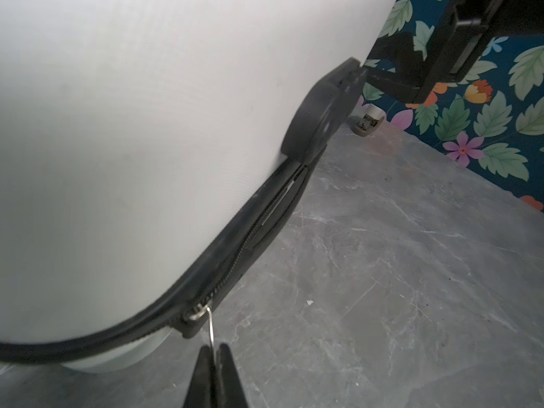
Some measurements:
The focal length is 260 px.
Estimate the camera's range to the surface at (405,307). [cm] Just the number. 27
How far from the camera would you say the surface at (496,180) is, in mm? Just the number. 579
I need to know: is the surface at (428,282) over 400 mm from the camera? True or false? false
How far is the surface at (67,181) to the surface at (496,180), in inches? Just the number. 27
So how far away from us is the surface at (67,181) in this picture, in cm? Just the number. 4
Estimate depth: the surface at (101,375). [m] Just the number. 0.14
